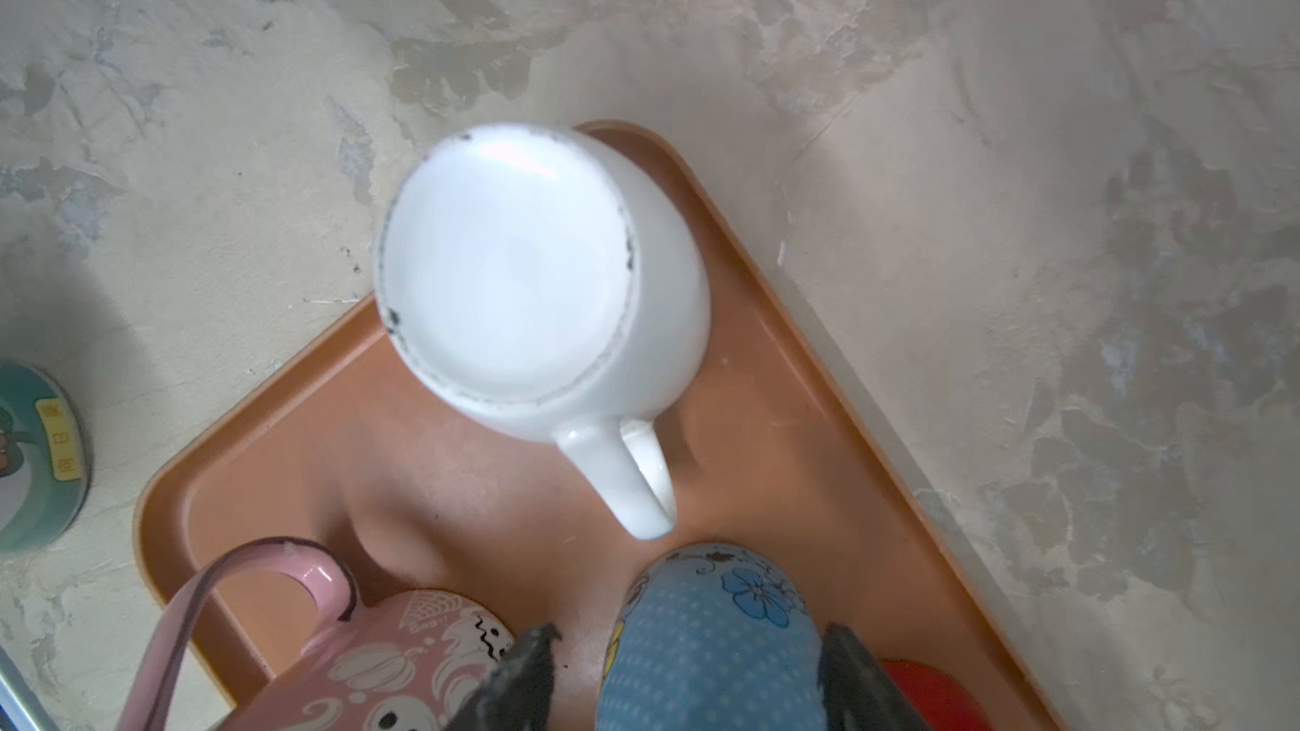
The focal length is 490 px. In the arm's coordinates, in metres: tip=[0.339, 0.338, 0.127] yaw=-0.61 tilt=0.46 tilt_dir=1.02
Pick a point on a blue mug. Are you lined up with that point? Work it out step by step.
Blue mug: at (707, 693)
Spot straight below the gripper: (690, 515)
Gap right in the image ~ 0.005 m
Gap up in the image ~ -0.022 m
Image right, in the arm's axes = (cos(yaw), sin(yaw)) = (cos(-0.61), sin(-0.61)) = (0.820, -0.573)
Image up, in the arm's axes = (-sin(yaw), cos(yaw)) = (0.573, 0.820)
Move = gap right * image right + gap up * image up = 0.005 * (0.820, -0.573) + (-0.022) * (0.573, 0.820) = (-0.009, -0.021) m
New position = tip + move = (0.339, 0.338) + (-0.009, -0.021) = (0.330, 0.317) m
Length of the move = sqrt((-0.009)**2 + (-0.021)**2) = 0.023 m
Lined up (within 0.02 m)? 0.023 >= 0.02, so no
